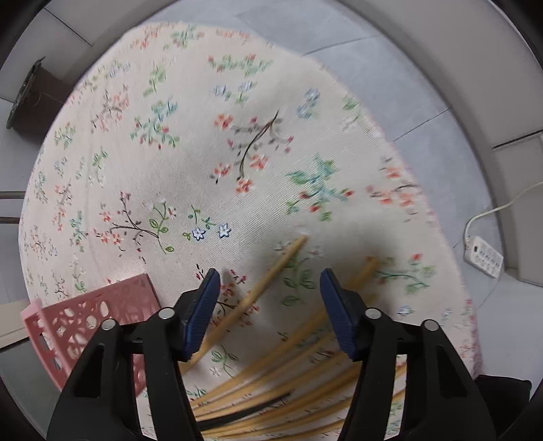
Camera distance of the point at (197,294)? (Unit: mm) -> The camera is 90 millimetres from the point at (197,294).
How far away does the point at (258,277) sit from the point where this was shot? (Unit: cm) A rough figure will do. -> Roughly 13 centimetres.
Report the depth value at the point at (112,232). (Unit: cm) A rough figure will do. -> Close to 13 centimetres.
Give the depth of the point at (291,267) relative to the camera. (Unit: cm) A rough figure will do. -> Looks like 13 centimetres.
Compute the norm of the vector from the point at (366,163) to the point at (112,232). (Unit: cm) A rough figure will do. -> approx 20 centimetres
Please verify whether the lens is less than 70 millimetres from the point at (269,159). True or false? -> false
